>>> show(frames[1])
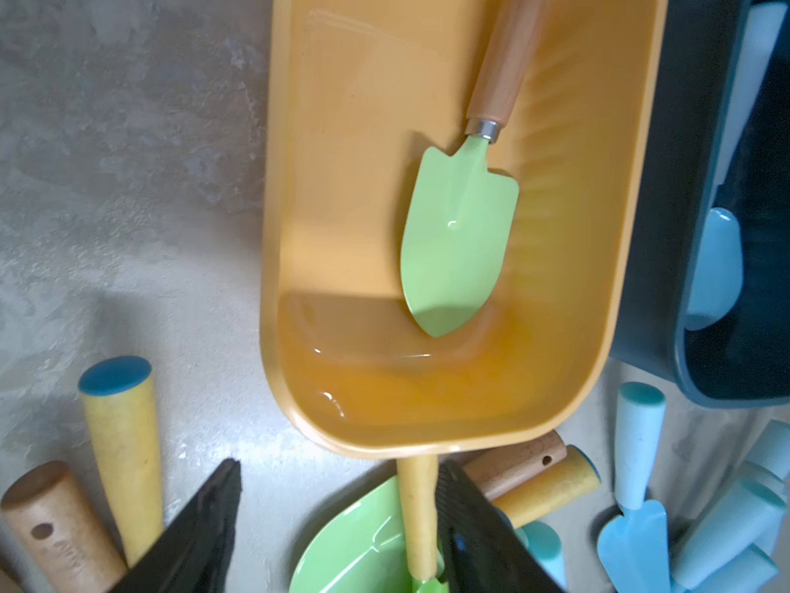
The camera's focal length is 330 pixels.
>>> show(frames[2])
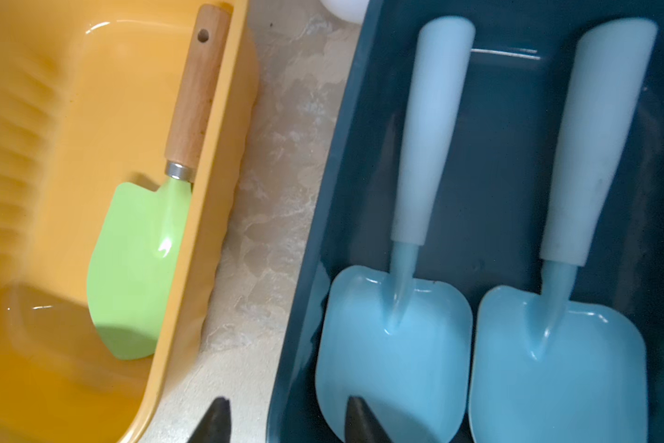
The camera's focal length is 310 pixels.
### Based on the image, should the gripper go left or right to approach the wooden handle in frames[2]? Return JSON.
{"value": "left"}

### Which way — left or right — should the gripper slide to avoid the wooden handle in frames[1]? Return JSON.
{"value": "right"}

